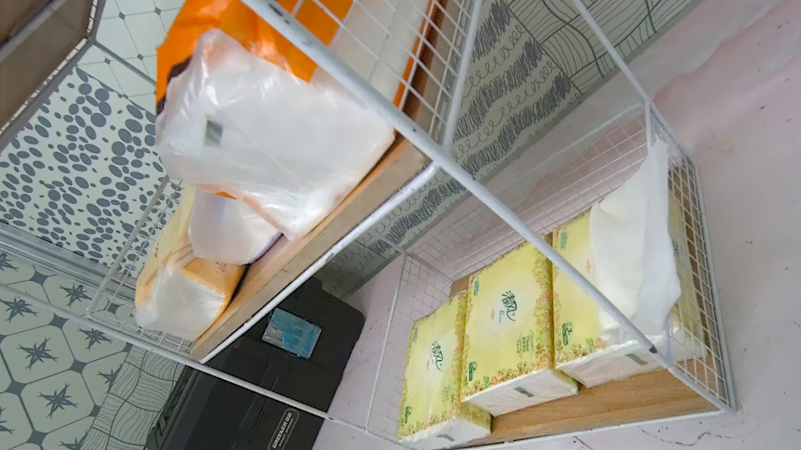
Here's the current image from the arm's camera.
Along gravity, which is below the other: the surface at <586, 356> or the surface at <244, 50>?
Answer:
The surface at <586, 356> is lower.
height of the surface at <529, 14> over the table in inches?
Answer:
Its height is 4.0 in.
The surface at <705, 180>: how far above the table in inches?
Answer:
It's 0.0 in up.
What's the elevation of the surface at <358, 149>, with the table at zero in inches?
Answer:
Its height is 10.5 in.
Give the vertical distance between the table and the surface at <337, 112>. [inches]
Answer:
Its height is 11.0 in.
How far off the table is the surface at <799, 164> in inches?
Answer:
It's 0.0 in up.
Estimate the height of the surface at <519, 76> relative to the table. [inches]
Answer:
Its height is 2.3 in.
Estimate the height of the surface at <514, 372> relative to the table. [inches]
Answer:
Its height is 2.6 in.
